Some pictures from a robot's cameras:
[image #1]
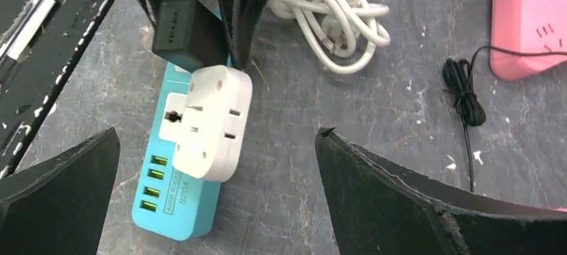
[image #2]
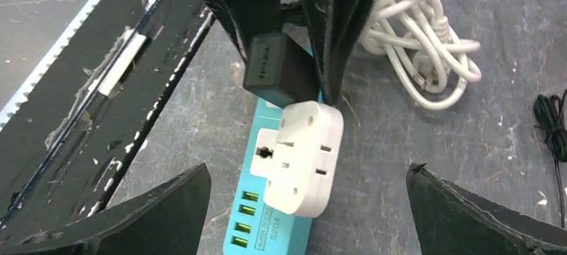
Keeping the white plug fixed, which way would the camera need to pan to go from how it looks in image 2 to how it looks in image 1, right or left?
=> right
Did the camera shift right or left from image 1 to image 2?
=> left
